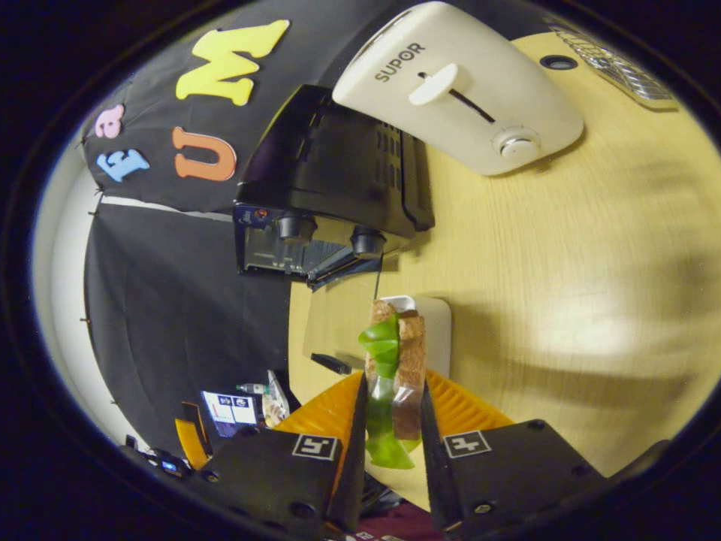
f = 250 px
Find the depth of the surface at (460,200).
0.231 m.
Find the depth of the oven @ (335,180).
0.201 m.
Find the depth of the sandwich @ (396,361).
0.123 m.
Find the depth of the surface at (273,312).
1.269 m.
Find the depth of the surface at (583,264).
0.113 m.
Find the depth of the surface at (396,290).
0.303 m.
